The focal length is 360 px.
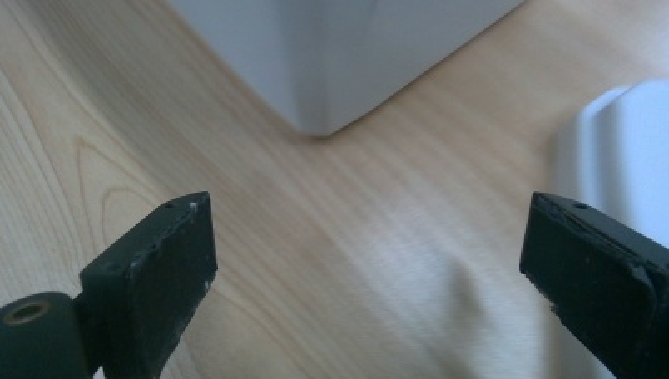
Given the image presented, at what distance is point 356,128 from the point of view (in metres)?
0.150

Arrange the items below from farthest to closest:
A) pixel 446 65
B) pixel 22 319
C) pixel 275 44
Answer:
pixel 446 65, pixel 275 44, pixel 22 319

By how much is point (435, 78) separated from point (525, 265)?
0.096 metres

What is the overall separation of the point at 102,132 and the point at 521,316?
17.8cm

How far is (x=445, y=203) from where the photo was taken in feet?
0.446

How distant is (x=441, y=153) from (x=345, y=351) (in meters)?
0.083

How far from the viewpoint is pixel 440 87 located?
0.158 metres

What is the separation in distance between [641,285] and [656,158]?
74 mm

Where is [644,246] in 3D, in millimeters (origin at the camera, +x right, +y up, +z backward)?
(58, -11, -67)

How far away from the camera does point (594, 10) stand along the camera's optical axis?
0.175 m

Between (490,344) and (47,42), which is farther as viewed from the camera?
(47,42)

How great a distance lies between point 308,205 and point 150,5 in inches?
5.56

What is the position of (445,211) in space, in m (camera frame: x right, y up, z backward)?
(0.041, -0.008, -0.134)

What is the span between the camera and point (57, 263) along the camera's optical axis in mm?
130

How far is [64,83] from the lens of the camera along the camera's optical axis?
0.165 meters

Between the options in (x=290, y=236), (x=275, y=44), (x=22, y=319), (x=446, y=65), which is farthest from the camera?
(x=446, y=65)

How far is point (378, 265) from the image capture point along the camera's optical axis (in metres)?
0.127

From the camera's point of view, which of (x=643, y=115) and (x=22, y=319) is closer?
(x=22, y=319)

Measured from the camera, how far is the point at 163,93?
0.527ft

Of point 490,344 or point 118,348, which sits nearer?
point 118,348

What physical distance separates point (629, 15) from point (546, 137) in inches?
3.48

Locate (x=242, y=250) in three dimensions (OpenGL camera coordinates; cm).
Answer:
(-3.3, -2.2, -13.1)

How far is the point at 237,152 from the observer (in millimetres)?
147
